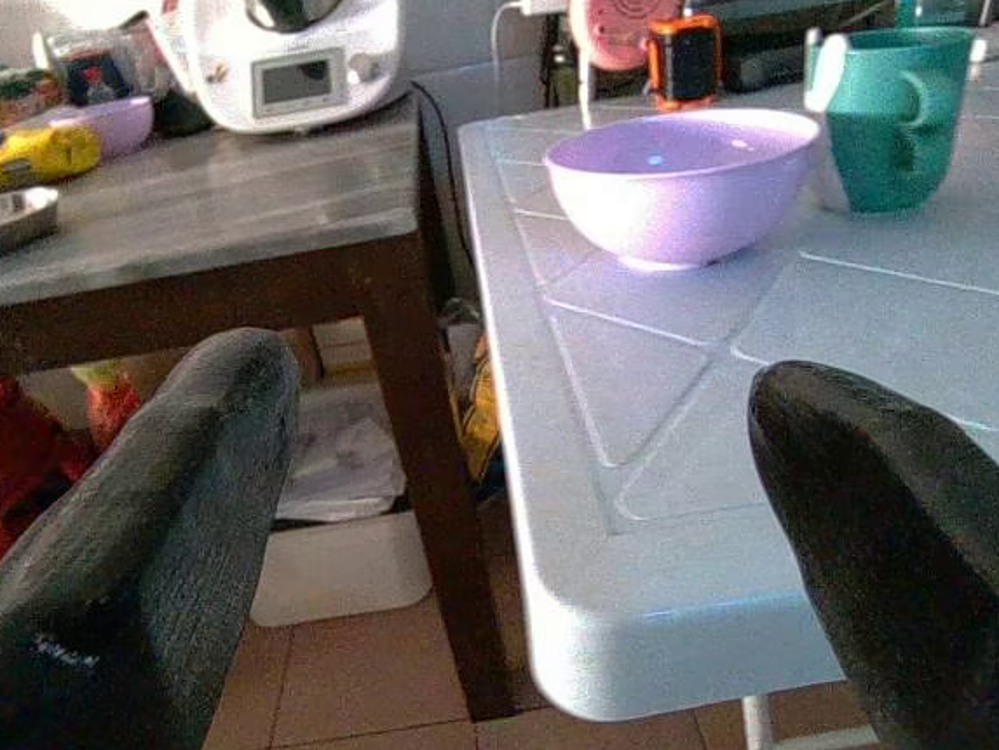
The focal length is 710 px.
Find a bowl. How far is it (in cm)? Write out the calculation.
Position in the image: (680, 180)
Edge pixels: (561, 207), (808, 171)
Size in pixels = √((808 − 561)² + (207 − 171)²) = 250 px
Actual size ≈ 11.9 cm
Depth = focal length × actual size ÷ size in pixels = 710 × 11.9 ÷ 250 = 33.8 cm
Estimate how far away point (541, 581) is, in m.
0.20
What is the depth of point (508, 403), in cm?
28.4
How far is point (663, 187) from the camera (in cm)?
31.8
